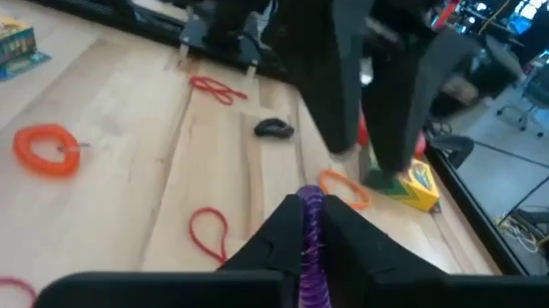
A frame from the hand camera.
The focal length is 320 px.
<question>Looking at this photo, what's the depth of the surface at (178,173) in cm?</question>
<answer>~30.8 centimeters.</answer>
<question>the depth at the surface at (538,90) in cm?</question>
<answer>~376.1 centimeters.</answer>
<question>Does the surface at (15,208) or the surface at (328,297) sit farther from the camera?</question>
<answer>The surface at (15,208).</answer>
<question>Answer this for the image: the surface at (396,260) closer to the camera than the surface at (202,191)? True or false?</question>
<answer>True.</answer>
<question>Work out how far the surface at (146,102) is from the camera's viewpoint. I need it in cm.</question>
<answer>~37.3 centimeters.</answer>
